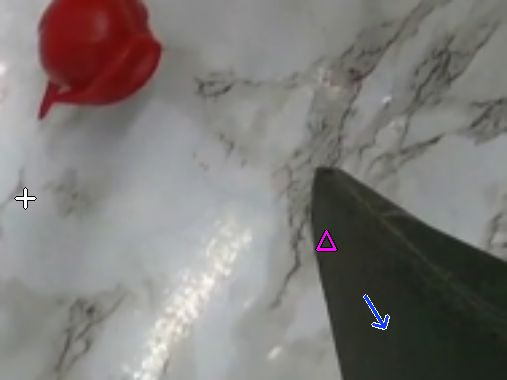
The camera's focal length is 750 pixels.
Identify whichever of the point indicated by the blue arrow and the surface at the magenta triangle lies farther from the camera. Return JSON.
{"estimate": "surface at the magenta triangle"}
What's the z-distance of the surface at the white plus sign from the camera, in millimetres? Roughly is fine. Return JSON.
{"estimate_mm": 249}
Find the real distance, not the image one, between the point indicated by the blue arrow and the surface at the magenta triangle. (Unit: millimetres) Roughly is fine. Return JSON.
{"estimate_mm": 36}
